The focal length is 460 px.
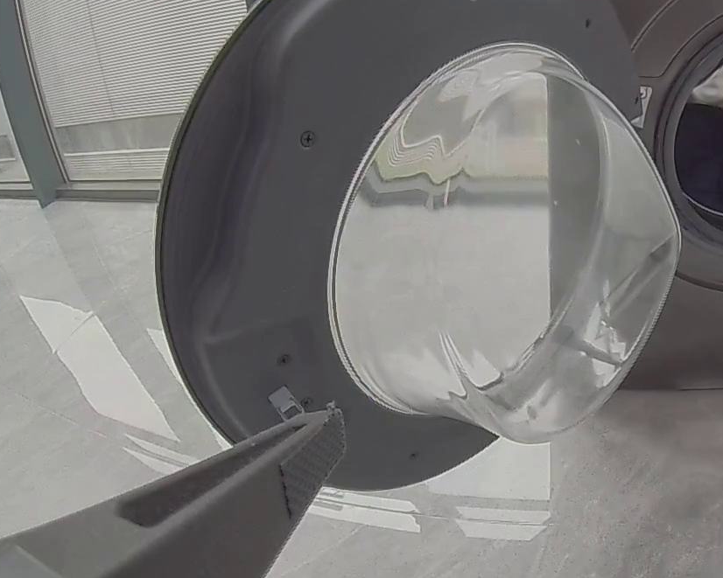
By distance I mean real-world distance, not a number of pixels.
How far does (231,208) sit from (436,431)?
24.2 centimetres

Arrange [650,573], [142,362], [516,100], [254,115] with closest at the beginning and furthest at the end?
[254,115] < [516,100] < [650,573] < [142,362]

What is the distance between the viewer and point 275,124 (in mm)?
209

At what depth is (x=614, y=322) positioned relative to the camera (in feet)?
1.174

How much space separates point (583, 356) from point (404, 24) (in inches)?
12.00

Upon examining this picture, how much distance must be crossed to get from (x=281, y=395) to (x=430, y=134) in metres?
0.173

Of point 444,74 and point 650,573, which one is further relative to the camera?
point 650,573

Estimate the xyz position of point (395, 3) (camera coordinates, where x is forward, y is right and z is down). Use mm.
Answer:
(205, 8, -142)

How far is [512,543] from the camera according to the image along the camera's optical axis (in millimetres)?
581

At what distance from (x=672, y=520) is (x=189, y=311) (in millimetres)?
645

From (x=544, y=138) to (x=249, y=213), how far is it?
204 millimetres

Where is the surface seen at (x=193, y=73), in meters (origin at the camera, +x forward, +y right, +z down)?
(1.439, -0.590, -0.660)

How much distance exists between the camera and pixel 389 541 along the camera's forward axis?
64.2cm

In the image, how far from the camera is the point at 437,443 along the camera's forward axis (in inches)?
14.94

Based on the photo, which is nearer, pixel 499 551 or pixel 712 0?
pixel 712 0

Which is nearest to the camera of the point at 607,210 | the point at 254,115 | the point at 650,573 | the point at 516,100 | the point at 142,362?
the point at 254,115

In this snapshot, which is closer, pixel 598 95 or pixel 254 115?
pixel 254 115

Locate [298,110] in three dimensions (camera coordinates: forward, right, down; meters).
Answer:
(0.210, -0.033, -0.081)

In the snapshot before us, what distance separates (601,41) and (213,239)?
321 millimetres

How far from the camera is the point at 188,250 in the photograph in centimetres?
23.0

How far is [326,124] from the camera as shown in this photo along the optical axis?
22.1cm

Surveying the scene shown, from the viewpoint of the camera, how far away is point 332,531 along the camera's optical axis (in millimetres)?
676

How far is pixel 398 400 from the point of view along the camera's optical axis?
315 mm
